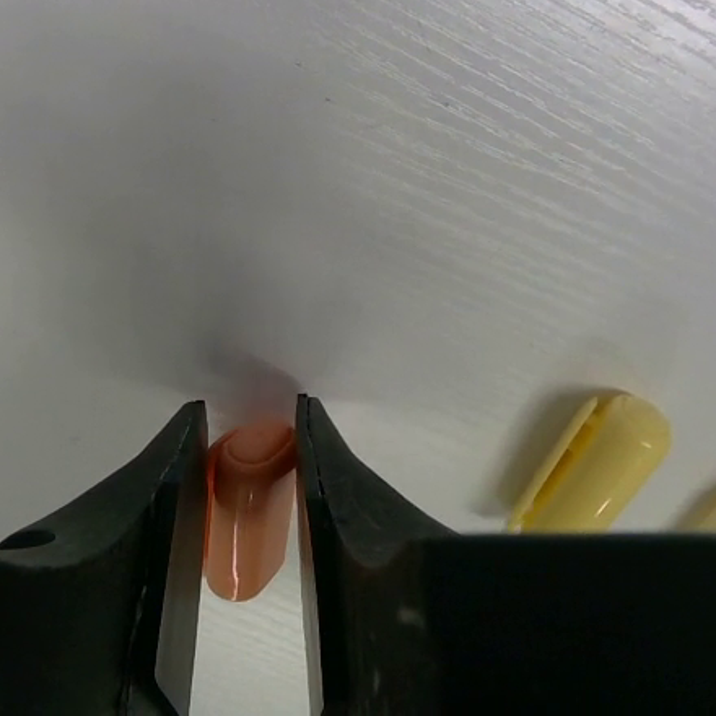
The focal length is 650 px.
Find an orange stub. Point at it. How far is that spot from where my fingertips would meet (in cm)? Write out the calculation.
Where the fingertips would meet: pixel (253, 413), depth ≈ 14.9 cm
Orange stub: pixel (244, 523), depth ≈ 14.0 cm
Forward = object depth − fingertip depth = 14.0 − 14.9 = -0.9 cm
Right of the fingertips ≈ -0.2 cm
Down from the fingertips ≈ 2.3 cm
Distance = √(forward² + right² + down²) = √((-0.9)² + (-0.2)² + 2.3²) = 2.5 cm
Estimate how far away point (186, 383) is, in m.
0.16
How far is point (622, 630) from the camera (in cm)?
3.0
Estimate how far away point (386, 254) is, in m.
0.14
